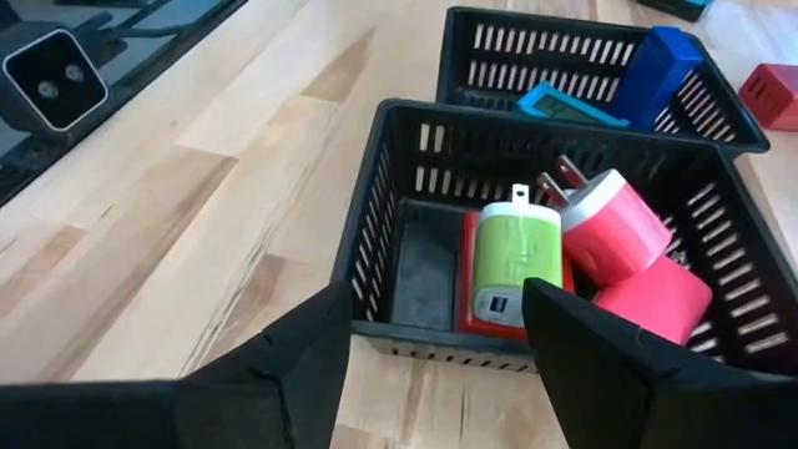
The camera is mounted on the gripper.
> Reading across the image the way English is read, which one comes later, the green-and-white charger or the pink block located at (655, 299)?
the pink block
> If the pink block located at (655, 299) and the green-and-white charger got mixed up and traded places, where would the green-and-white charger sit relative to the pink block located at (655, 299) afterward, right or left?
right
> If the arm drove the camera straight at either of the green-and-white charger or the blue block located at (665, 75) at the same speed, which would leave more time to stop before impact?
the blue block
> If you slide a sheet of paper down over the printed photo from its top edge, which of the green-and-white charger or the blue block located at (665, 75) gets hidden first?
the blue block
